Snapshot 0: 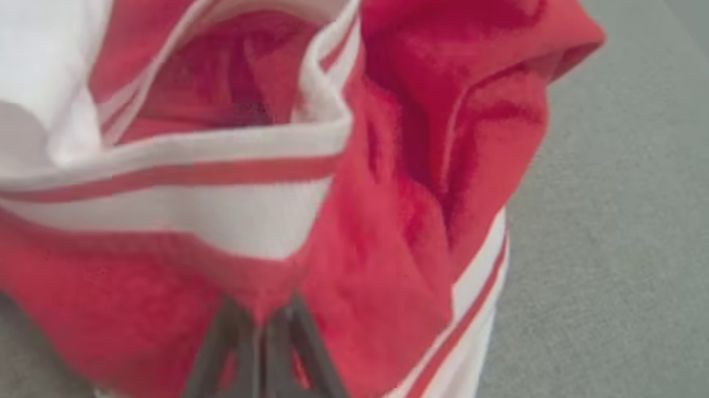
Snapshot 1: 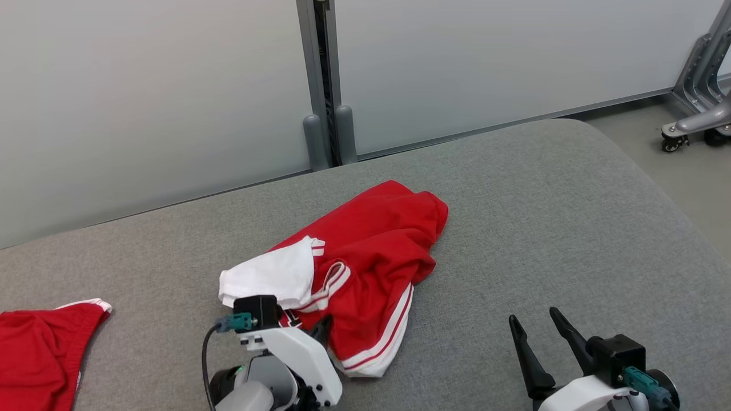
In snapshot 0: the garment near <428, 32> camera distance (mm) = 155
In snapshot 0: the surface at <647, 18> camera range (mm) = 472
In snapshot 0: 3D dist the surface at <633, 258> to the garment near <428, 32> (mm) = 175
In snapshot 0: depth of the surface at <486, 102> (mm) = 160
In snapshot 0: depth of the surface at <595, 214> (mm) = 282
